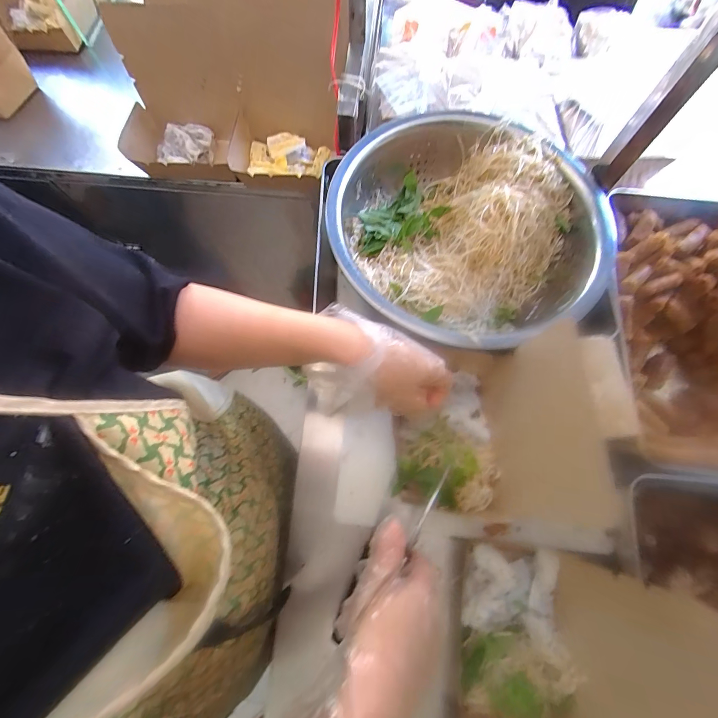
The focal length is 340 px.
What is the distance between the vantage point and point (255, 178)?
59.3 cm

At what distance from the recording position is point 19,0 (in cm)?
71.9

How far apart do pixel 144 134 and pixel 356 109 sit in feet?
1.33

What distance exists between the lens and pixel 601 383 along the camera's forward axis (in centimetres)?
39.4

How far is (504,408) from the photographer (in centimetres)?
43.2

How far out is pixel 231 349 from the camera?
0.34m

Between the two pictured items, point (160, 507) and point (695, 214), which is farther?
point (695, 214)

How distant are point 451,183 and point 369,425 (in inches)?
16.09

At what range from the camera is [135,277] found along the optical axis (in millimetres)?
294

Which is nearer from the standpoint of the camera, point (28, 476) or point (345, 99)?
point (28, 476)

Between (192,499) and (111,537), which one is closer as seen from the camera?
(111,537)

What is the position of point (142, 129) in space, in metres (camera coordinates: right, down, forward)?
(-0.390, -0.413, 0.608)

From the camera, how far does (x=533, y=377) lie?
417mm

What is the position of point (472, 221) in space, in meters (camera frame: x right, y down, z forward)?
(0.161, -0.195, 0.481)

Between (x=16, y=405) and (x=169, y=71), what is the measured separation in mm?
668

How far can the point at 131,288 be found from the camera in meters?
0.28

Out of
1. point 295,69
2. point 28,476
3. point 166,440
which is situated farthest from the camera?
point 295,69

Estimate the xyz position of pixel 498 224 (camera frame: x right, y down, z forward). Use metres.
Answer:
(0.191, -0.184, 0.462)

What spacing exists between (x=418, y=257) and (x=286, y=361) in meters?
0.27

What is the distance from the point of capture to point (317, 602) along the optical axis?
0.57m

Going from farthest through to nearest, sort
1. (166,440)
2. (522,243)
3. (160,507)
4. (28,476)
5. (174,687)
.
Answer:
(522,243) > (174,687) > (166,440) > (160,507) > (28,476)

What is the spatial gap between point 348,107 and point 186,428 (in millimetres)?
489

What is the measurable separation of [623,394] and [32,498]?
0.52 metres
